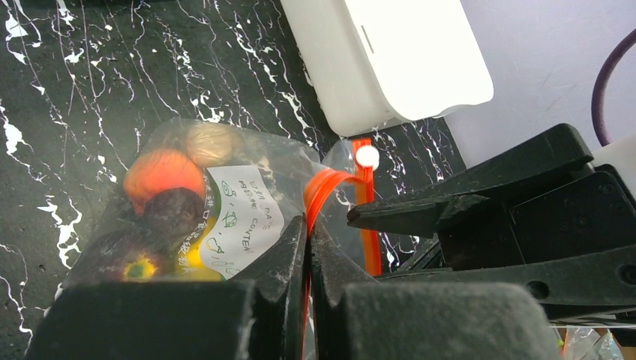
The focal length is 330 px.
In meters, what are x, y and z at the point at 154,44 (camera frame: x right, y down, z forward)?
(-0.186, -0.163, 0.378)

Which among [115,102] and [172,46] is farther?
[172,46]

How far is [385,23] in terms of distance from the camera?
0.443 metres

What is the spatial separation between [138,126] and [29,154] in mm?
96

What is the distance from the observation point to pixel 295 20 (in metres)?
0.491

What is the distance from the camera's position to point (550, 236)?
16.3 cm

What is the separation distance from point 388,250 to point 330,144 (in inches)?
7.65

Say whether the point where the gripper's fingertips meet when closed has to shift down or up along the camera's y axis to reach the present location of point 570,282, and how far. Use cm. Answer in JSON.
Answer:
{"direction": "down", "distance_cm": 2.3}

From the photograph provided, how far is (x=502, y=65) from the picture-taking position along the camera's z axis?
0.651m

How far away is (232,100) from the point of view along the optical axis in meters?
0.422

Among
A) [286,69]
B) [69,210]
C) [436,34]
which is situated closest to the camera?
[69,210]

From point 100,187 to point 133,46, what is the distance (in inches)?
6.61

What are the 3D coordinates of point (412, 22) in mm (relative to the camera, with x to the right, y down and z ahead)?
(156, -250, 502)

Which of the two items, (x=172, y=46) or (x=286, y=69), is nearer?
(x=172, y=46)

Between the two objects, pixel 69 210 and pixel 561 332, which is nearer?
pixel 69 210

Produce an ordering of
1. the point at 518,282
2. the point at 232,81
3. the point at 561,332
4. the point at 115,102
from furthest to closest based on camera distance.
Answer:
the point at 561,332, the point at 232,81, the point at 115,102, the point at 518,282

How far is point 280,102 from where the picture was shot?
1.531 feet

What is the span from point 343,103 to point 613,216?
0.354m

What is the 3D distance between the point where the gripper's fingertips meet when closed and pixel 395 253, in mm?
418

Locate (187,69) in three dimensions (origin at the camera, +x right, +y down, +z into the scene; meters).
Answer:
(-0.153, -0.139, 0.395)

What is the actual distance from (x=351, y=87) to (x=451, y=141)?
39.1cm

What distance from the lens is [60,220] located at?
28.7 centimetres

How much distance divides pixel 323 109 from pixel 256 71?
0.115 m

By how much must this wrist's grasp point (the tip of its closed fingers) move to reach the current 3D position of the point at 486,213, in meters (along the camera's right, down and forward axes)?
(0.105, -0.001, 0.042)

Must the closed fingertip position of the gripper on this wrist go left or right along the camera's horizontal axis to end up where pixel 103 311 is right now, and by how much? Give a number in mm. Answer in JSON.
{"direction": "left", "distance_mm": 19}

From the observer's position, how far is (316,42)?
0.465m

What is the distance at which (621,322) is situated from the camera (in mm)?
141
